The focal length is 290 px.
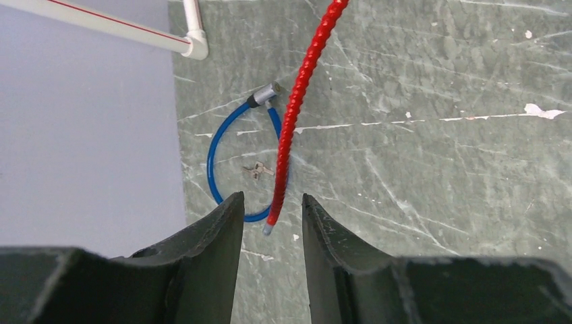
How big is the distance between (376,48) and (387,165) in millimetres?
159

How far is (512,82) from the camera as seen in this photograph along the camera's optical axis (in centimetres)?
32.0

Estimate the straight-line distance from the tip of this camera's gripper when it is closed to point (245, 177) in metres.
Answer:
0.386

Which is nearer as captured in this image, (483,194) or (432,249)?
(483,194)

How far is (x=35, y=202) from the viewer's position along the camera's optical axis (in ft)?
1.320

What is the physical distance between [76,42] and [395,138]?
49.9 centimetres

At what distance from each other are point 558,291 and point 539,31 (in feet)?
1.288

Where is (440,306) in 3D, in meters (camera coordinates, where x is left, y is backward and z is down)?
(-0.016, -0.030, 0.015)

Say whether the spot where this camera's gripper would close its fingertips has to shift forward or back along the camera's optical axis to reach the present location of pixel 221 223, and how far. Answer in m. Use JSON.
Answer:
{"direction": "back", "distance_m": 0.050}

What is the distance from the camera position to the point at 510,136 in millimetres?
326

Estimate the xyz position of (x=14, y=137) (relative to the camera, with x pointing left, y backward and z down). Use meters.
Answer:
(0.360, -0.383, -0.035)

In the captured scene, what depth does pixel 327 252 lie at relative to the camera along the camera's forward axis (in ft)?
0.250

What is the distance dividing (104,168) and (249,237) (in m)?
0.275

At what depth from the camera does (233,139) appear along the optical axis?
0.534 meters

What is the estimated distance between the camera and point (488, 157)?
339 millimetres

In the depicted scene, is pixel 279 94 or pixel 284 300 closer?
pixel 279 94

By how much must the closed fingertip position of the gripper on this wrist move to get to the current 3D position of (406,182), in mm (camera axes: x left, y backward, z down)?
(-168, -240, 8)

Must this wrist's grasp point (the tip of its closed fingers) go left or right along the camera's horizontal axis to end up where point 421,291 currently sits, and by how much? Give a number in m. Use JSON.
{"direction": "right", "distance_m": 0.021}

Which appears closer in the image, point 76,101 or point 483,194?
point 483,194

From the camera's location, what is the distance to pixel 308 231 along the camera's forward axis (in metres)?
0.110

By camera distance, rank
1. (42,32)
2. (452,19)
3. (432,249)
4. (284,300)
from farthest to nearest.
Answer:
(284,300) > (42,32) > (432,249) > (452,19)

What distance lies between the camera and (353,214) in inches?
17.05

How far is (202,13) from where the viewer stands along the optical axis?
1.772 ft

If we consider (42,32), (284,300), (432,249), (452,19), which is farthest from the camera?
(284,300)

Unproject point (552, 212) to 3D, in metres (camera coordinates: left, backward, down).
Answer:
(-0.292, -0.315, 0.053)

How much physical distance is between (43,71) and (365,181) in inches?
19.12

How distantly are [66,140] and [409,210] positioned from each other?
510 mm
